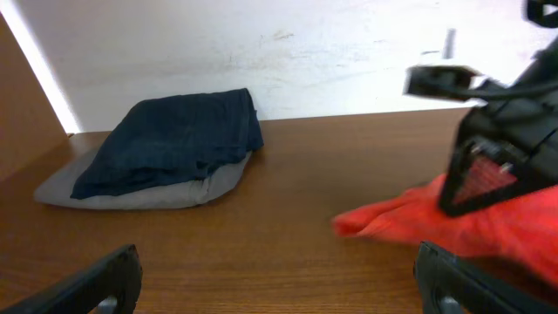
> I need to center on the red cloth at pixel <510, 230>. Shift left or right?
right
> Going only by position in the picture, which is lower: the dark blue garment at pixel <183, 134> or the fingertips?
the fingertips
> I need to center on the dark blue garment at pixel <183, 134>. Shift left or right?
left
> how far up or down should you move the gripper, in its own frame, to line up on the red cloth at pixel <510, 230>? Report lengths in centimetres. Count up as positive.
-13.1
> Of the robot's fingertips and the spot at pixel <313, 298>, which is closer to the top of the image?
the robot's fingertips
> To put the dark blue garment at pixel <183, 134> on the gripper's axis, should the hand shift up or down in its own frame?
down
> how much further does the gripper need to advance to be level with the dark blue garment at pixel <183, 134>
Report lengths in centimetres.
36.8
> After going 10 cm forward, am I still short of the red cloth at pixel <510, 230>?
yes
